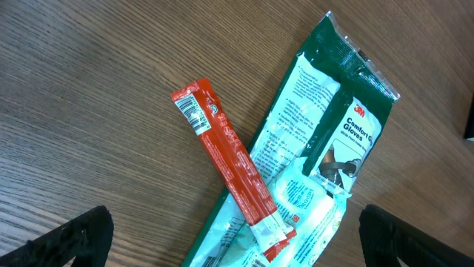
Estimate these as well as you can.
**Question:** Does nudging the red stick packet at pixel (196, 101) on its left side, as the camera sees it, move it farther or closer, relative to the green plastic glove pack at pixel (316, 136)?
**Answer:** closer

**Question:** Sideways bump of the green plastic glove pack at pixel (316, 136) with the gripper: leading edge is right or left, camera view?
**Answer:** right

